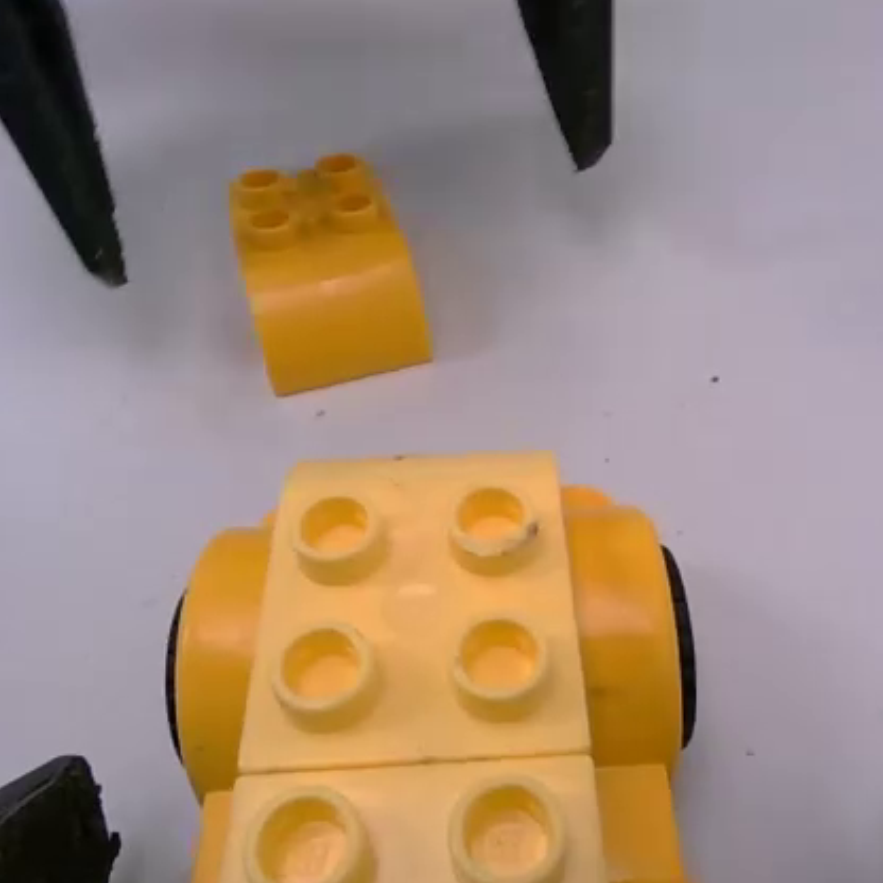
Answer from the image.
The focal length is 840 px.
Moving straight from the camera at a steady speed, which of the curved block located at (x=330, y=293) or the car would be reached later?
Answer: the curved block
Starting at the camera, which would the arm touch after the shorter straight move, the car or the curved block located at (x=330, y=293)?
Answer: the car
